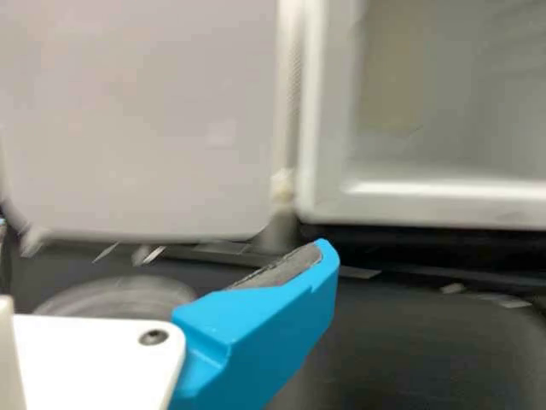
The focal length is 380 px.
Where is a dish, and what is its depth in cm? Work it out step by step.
Location: (120, 295)
Endpoints: (55, 294), (194, 298)
Apparent size = sqrt((194 - 55)**2 + (298 - 294)**2) = 139 px
Physical size ~ 12.1 cm
Distance from the camera = focal length * physical size / apparent size = 380 * 12.1 / 139 = 33.1 cm
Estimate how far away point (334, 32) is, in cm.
31.7
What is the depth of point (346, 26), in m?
0.316
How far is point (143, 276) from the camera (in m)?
0.360
